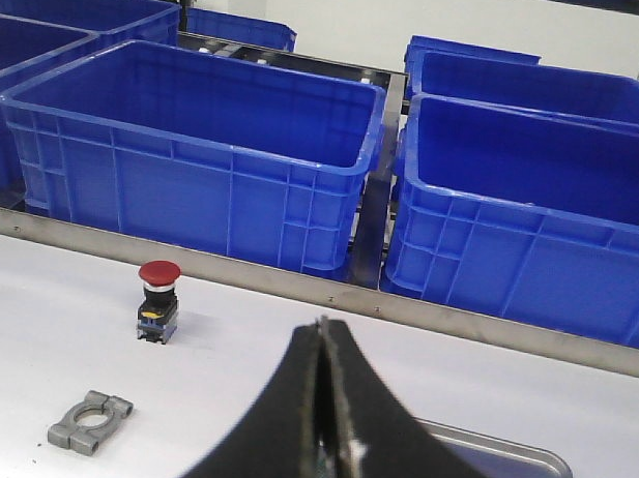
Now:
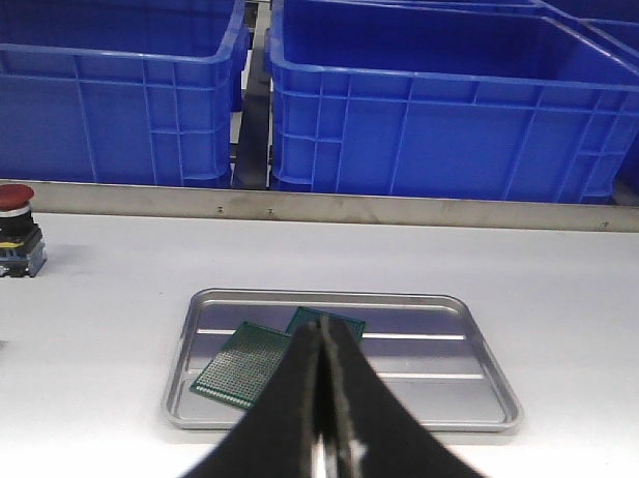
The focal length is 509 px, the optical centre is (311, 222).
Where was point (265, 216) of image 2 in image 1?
[372, 313]
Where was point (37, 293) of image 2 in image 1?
[166, 362]
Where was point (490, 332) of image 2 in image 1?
out of view
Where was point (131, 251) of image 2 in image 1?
[247, 331]
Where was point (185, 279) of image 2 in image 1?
hidden
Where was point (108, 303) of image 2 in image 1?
[223, 386]
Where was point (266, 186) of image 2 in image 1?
[378, 285]
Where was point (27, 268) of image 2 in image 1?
[161, 336]
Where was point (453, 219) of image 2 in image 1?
[565, 353]
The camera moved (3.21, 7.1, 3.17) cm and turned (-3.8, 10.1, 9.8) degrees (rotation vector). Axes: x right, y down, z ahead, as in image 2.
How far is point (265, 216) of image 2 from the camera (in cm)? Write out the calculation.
Match in image 1: (372, 313)
Lens distortion: small
With the camera's turn undone = (372, 313) rotated by (3.8, -10.1, -9.8) degrees = (294, 274)
Disparity in y = 274 - 216 = 58 px
Pixels from centre = 274 - 222 = 52 px
Depth = (focal length · move down - pixels from centre · move ahead) / disparity = (509 · 7.1 - 52 · 3.17) / 58 = (3613.9 - 164.84) / 58 = 3449.06 / 58 = 59.5 cm
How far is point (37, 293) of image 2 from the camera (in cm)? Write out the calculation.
Match in image 1: (166, 362)
Lens distortion: small
With the camera's turn undone = (166, 362) rotated by (3.8, -10.1, -9.8) degrees = (92, 366)
Disparity in y = 366 - 293 = 73 px
Pixels from centre = 366 - 222 = 144 px
Depth = (focal length · move down - pixels from centre · move ahead) / disparity = (509 · 7.1 - 144 · 3.17) / 73 = (3613.9 - 456.48) / 73 = 3157.42 / 73 = 43.3 cm
